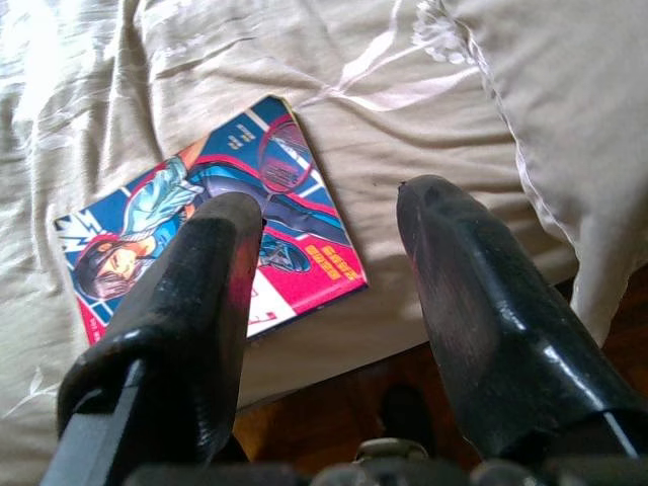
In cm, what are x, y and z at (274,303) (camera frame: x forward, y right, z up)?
(26.8, -3.0, -4.2)

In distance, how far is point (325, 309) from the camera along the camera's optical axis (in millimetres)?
273

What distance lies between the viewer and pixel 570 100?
0.187 m

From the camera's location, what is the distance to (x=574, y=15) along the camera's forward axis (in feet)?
0.592

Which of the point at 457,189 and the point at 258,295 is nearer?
the point at 457,189

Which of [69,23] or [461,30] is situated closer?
[461,30]

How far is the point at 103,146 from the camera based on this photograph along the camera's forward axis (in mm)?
340

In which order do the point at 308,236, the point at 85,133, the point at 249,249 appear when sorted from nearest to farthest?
1. the point at 249,249
2. the point at 308,236
3. the point at 85,133

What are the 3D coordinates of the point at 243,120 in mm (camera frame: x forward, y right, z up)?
(288, -55, 86)

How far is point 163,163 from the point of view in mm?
307

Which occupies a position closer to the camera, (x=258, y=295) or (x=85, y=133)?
(x=258, y=295)

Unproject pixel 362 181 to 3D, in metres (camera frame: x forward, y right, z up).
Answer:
(0.272, 0.029, 0.040)

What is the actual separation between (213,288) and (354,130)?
24.0cm

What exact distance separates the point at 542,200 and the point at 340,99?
15.0 cm

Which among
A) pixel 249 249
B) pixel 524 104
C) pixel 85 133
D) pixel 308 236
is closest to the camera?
pixel 249 249

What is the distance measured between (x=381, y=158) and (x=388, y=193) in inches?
1.00

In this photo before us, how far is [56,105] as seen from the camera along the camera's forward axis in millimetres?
357

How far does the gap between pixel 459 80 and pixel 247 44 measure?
16.9cm

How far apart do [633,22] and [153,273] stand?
0.209 meters

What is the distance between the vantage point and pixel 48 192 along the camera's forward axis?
350 mm

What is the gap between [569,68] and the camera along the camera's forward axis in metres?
0.185

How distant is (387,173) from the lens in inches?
10.61

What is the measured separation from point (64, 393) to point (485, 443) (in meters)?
0.068
